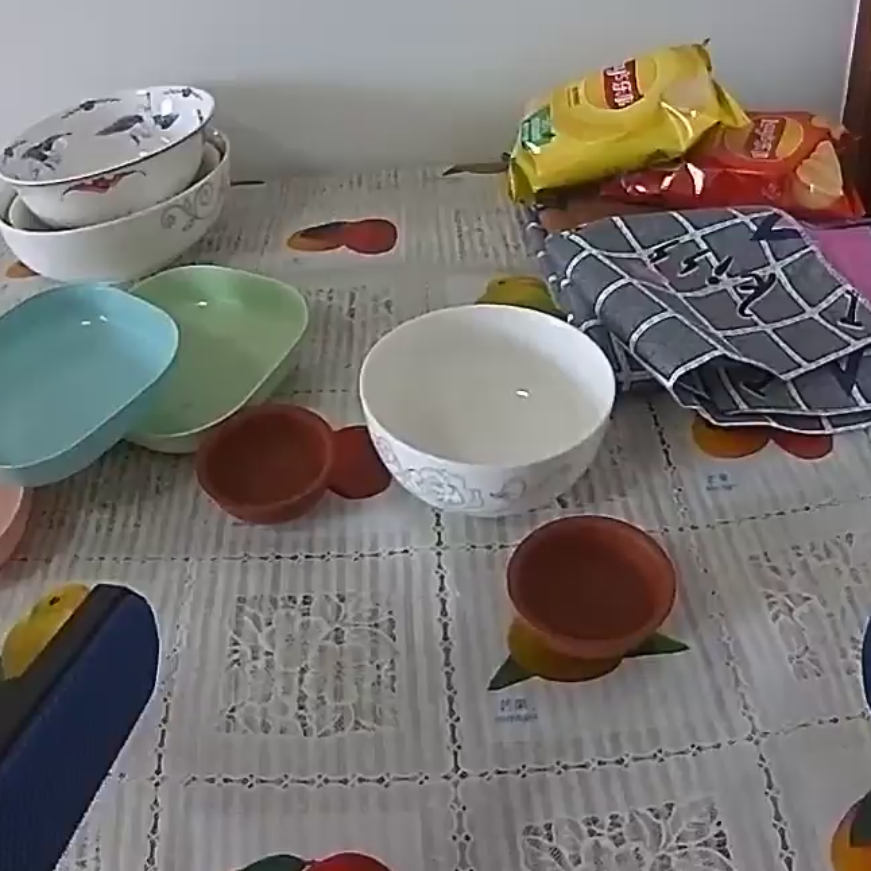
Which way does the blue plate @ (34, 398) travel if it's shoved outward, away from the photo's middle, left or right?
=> left
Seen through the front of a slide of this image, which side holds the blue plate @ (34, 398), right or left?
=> left
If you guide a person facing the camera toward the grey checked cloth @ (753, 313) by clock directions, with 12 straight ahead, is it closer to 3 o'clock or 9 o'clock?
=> 9 o'clock
